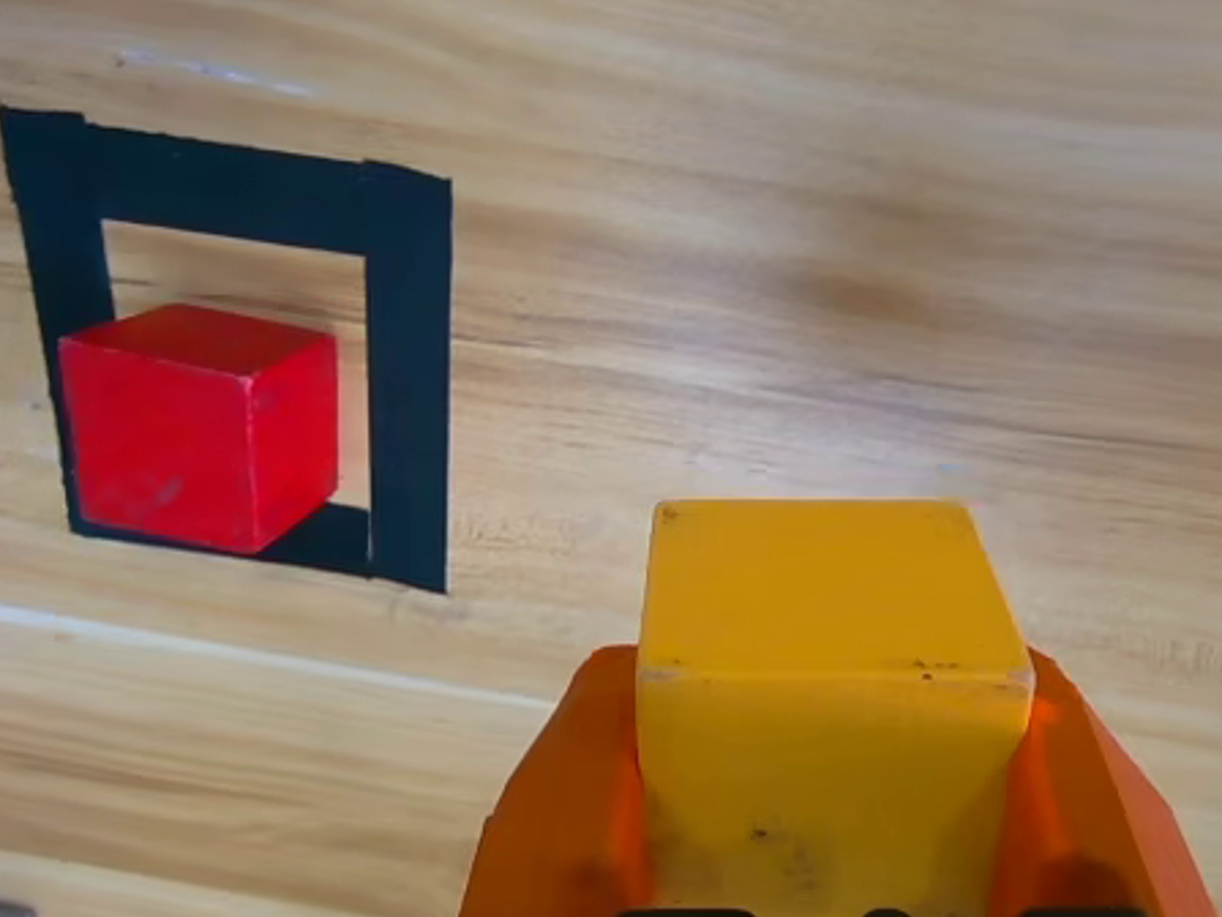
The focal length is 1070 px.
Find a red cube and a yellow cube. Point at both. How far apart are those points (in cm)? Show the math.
Red cube: at (200, 410), depth ≈ 21.7 cm
Yellow cube: at (836, 675), depth ≈ 11.0 cm
Offset in the image plane ≈ 13.2 cm
Depth offset = 21.7 − 11.0 = 10.7 cm
Straight-line distance = √(offset in the image plane² + depth offset²) = √(13.2² + 10.7²) = 17.0 cm
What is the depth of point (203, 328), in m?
0.235
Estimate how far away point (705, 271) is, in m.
0.236
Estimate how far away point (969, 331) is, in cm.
23.7
